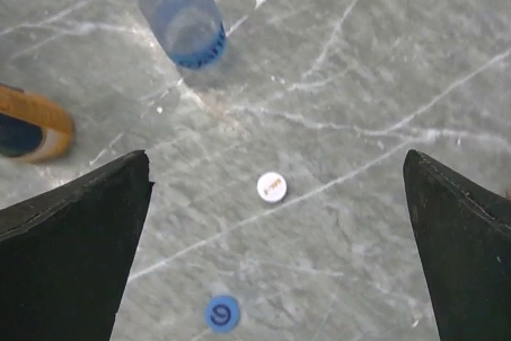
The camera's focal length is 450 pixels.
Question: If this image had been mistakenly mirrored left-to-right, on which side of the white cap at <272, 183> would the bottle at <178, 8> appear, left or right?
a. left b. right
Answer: b

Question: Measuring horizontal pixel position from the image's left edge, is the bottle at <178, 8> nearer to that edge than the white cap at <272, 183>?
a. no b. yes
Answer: b

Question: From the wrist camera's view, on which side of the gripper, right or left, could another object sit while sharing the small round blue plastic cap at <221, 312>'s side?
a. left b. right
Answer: a

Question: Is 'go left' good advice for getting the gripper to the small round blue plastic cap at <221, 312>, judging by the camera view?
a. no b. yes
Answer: b

